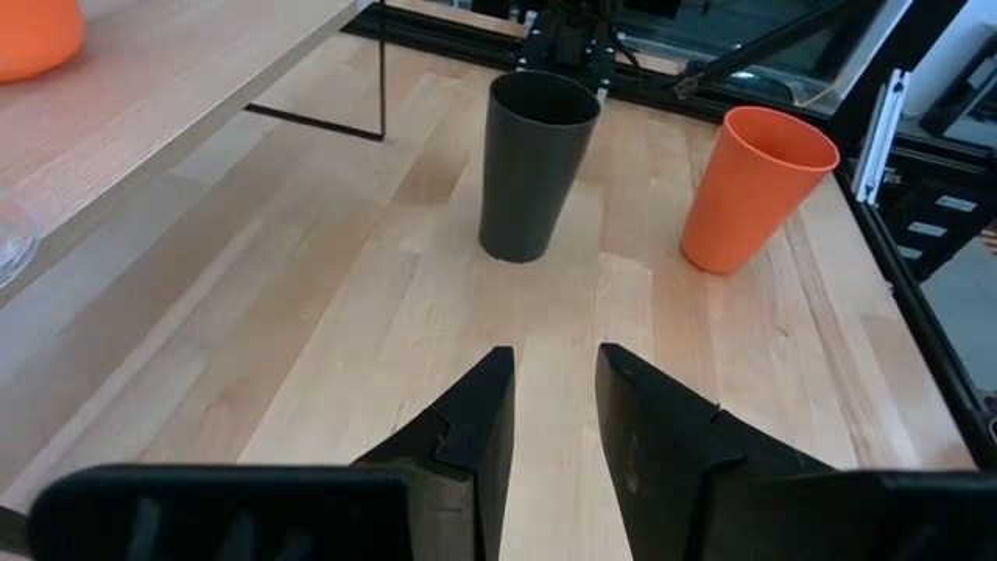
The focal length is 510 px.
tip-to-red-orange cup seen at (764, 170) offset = 174 millimetres right, 11 millimetres up, 266 millimetres forward
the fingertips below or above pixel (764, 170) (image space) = below
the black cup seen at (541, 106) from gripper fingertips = 307 millimetres
